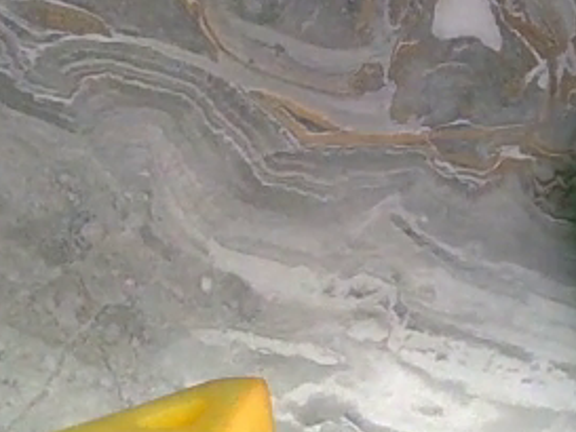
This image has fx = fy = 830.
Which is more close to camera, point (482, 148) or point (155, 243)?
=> Point (155, 243).
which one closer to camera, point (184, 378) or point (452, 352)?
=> Point (184, 378).
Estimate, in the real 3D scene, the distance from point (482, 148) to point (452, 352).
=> 5.0 cm.
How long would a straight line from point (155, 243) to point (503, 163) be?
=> 8.8 cm.
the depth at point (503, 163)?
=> 20.3 cm.
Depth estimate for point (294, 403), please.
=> 18.0 cm.
